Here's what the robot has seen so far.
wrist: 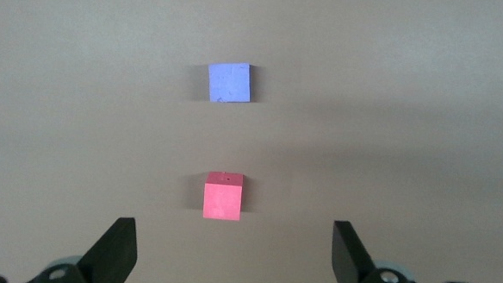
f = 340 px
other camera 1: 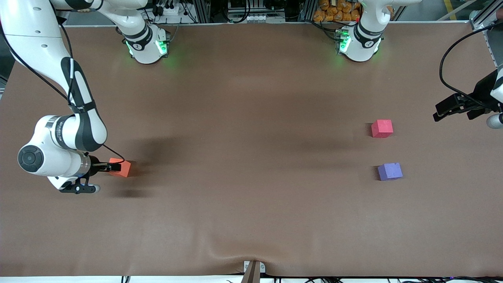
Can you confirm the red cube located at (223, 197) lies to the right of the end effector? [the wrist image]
No
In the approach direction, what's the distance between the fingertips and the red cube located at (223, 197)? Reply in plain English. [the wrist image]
Approx. 366 mm.
